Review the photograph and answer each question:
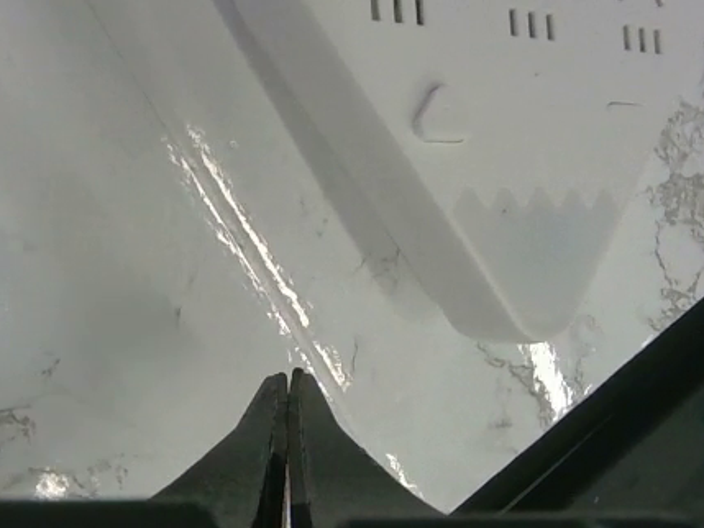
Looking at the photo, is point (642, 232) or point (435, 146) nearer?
point (435, 146)

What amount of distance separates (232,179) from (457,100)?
6.6 cm

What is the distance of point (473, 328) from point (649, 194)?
0.361 feet

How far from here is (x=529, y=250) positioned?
181 mm

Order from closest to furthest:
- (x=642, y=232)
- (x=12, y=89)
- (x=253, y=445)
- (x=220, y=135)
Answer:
(x=253, y=445)
(x=12, y=89)
(x=220, y=135)
(x=642, y=232)

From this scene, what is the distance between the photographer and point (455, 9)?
17.2 cm

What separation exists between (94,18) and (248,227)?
0.226 ft

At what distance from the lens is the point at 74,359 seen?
173mm

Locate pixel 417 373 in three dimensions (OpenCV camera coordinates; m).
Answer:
(0.023, 0.038, 0.226)

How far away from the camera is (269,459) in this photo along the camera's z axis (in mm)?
92

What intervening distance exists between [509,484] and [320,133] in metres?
0.159

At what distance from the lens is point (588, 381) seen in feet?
0.867

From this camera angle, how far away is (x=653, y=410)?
288mm

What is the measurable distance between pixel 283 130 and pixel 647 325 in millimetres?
177

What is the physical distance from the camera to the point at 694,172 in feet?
0.899

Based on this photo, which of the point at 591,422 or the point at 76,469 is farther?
the point at 591,422

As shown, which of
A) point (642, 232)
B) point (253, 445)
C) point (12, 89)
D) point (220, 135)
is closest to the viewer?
point (253, 445)

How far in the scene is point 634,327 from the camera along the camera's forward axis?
0.893 ft

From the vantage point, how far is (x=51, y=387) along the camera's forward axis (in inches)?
6.73

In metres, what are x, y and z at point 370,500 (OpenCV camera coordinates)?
(0.002, 0.029, 0.078)

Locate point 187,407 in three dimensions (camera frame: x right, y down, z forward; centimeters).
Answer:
(-5.0, 4.4, 19.0)

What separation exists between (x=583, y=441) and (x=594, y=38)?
166mm
